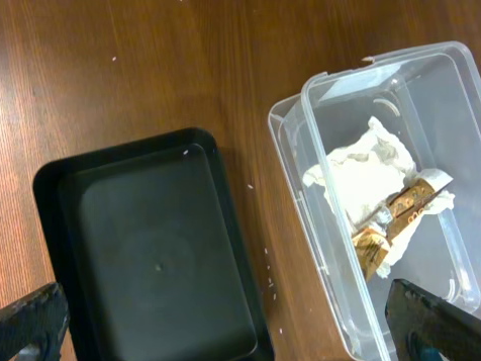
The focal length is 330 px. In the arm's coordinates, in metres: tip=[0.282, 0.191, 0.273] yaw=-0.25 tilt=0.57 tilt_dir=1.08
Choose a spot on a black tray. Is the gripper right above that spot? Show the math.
Black tray: at (150, 257)
Spot straight below the gripper: (192, 236)
Offset right in the image ≈ -0.046 m
Offset up in the image ≈ -0.024 m
Image right, in the arm's axes = (cos(yaw), sin(yaw)) = (cos(-0.25), sin(-0.25)) = (0.969, -0.247)
Image up, in the arm's axes = (-sin(yaw), cos(yaw)) = (0.247, 0.969)
Move = offset right × image right + offset up × image up = -0.046 × (0.969, -0.247) + (-0.024) × (0.247, 0.969) = (-0.051, -0.012) m
Goal = tip + move = (0.282, 0.191) + (-0.051, -0.012) = (0.231, 0.179) m
Length of the move = √((-0.051)² + (-0.012)²) = 0.052 m
Lined up (within 0.02 m)? 0.052 ≥ 0.02, so no
